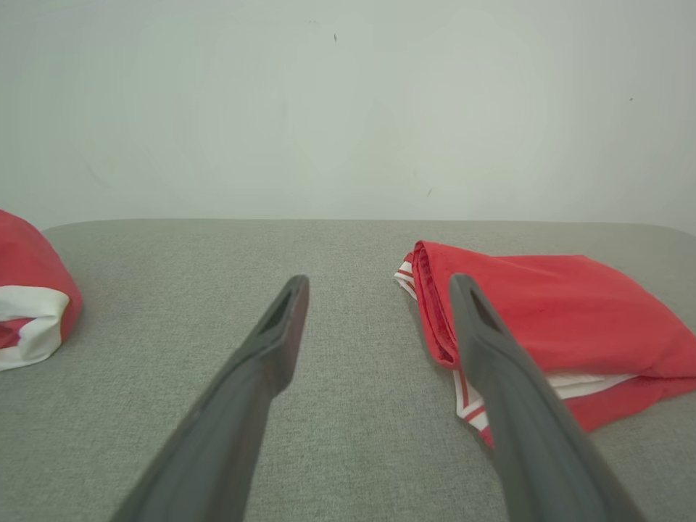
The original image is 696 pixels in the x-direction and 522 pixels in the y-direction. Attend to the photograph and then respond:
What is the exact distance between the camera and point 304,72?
58.2 cm

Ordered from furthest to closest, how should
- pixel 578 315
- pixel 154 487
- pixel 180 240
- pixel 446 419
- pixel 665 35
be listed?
pixel 665 35 > pixel 180 240 > pixel 578 315 > pixel 446 419 > pixel 154 487

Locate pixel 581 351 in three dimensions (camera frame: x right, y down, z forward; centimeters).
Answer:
(15.7, 6.1, 22.2)

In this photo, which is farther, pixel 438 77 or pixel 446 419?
pixel 438 77

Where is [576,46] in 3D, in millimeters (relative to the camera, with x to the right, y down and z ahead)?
(395, -374, 584)

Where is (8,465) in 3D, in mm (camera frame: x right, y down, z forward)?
(-190, 114, 193)

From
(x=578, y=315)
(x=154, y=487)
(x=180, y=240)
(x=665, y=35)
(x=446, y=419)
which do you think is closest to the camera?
(x=154, y=487)

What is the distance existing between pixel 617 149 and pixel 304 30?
2.049 feet

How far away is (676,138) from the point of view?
0.658 metres

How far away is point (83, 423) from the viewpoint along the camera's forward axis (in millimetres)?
216

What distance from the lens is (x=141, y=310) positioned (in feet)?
0.999

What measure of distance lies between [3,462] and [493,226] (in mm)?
552

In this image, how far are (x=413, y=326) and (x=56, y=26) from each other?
67.4 cm

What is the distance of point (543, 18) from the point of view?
22.26 inches

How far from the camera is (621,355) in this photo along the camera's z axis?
0.723 ft

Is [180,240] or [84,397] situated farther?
[180,240]

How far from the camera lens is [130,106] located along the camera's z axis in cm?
58.7

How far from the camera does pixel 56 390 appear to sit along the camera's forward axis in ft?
0.772

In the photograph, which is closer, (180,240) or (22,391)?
(22,391)

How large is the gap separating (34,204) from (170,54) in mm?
362

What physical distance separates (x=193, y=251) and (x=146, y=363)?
17.1 centimetres

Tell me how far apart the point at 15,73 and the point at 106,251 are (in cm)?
39.6

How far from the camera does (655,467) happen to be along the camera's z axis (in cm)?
19.3
